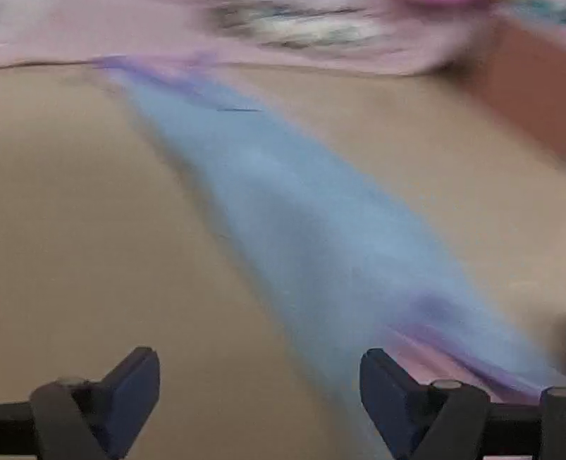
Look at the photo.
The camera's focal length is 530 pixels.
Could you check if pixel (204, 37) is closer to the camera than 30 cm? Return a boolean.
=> False
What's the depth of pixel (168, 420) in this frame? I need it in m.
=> 0.193 m.
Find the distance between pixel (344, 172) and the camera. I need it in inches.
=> 14.7 in.
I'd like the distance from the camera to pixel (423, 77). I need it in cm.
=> 70.5 cm.
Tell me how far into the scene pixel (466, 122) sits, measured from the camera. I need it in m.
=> 0.584 m.
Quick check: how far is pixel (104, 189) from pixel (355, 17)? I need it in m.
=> 0.420 m.
